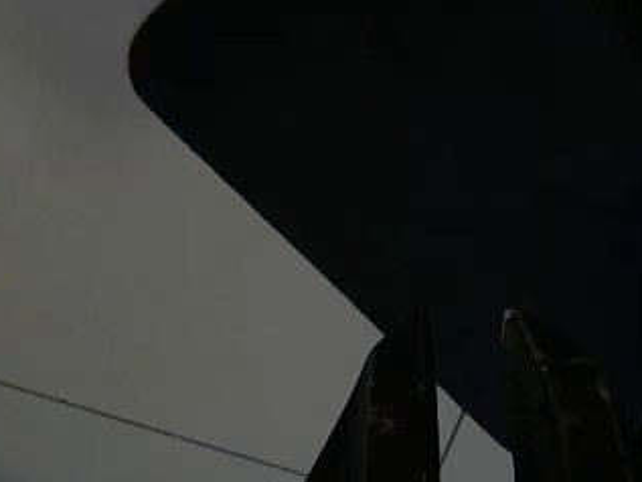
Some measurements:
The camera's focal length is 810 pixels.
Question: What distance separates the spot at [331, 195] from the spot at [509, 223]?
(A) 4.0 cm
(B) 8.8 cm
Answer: (B)

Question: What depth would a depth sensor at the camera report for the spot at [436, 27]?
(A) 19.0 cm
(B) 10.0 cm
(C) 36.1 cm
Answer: (C)

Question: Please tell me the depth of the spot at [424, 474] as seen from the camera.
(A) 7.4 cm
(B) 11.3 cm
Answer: (A)

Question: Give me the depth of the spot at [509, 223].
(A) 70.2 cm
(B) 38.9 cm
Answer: (B)

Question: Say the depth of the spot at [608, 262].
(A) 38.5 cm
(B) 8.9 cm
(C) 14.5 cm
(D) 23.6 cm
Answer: (A)

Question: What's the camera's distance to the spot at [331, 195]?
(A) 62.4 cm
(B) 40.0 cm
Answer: (B)

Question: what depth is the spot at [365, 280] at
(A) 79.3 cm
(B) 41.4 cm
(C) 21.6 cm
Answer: (B)

